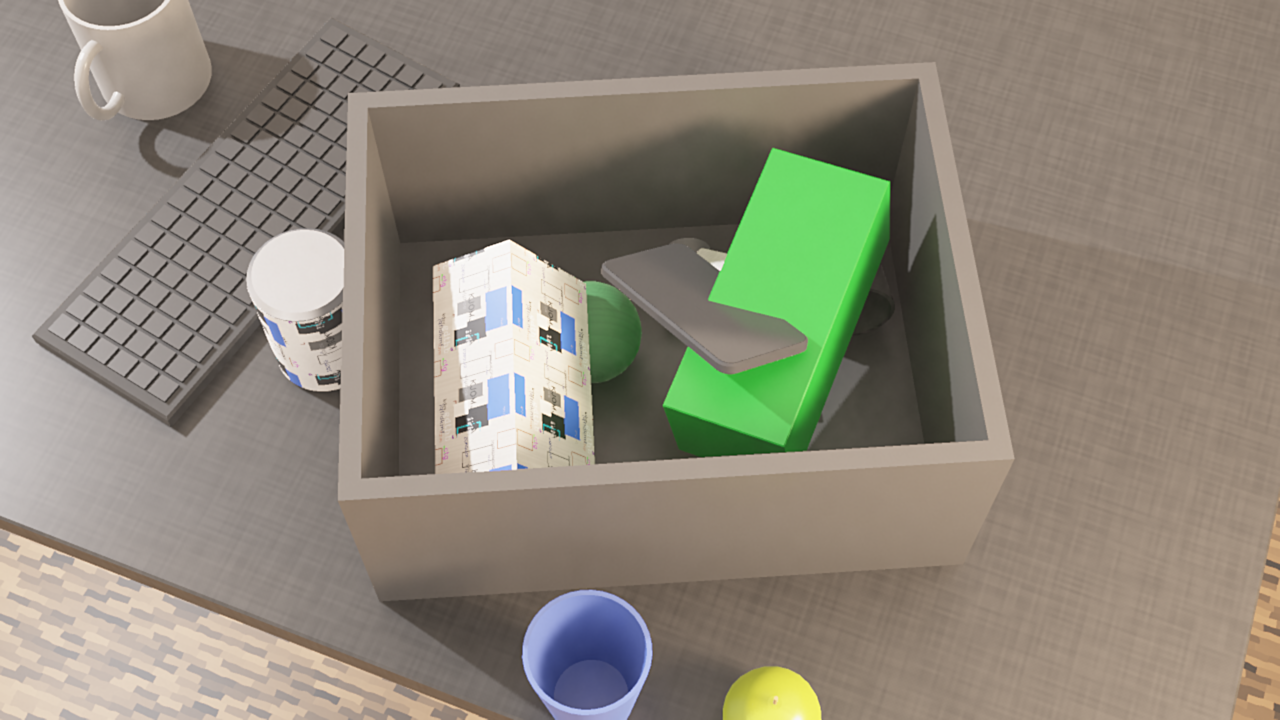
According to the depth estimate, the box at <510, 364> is 100.0 centimeters from the camera.
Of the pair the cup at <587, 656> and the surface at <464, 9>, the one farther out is the surface at <464, 9>.
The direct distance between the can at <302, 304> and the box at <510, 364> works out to 16.2 centimeters.
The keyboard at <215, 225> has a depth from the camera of 120.3 centimeters.
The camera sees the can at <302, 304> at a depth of 106.2 centimeters.
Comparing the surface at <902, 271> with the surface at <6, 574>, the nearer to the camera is the surface at <902, 271>.
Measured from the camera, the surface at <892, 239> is 120.3 centimeters away.
